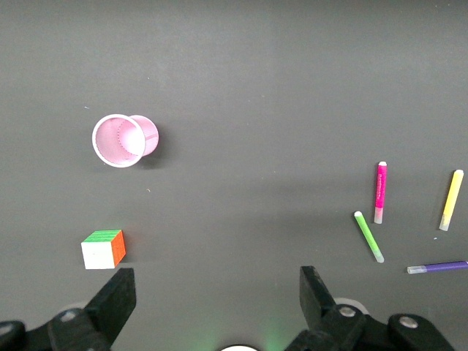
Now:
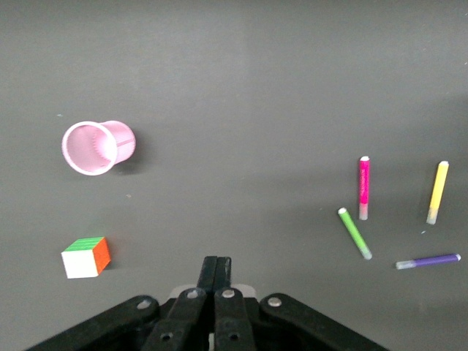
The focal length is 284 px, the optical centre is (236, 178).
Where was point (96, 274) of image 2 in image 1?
[112, 266]
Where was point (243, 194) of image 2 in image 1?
[261, 193]
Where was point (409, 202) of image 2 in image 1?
[423, 209]
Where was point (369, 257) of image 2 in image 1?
[381, 260]
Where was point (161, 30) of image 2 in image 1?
[192, 29]
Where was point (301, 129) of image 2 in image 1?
[322, 132]
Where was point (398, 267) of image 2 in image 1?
[410, 271]
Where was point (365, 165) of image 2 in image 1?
[382, 170]
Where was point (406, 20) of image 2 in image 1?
[430, 31]
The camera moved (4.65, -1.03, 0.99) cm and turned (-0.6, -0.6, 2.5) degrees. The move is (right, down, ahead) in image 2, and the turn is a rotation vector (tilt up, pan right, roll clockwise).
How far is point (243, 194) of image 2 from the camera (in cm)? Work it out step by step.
Match in image 1: (261, 193)
Lens distortion: small
Without the rotation = (261, 193) rotated by (0.6, 0.6, -2.5) degrees = (265, 189)
Shift in x = 265 - 243 = 22 px
Pixels from centre = 265 - 236 = 29 px
Depth = (focal length * move right - pixels from centre * move ahead) / shift = (284 * 4.65 - 29 * 0.99) / 22 = (1320.6 - 28.71) / 22 = 1291.89 / 22 = 58.7 cm
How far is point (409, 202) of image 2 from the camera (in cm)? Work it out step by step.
Match in image 1: (423, 209)
Lens distortion: small
Without the rotation = (423, 209) rotated by (0.6, 0.6, -2.5) degrees = (428, 198)
Shift in x = 428 - 409 = 19 px
Pixels from centre = 428 - 236 = 192 px
Depth = (focal length * move right - pixels from centre * move ahead) / shift = (284 * 4.65 - 192 * 0.99) / 19 = (1320.6 - 190.08) / 19 = 1130.52 / 19 = 59.5 cm
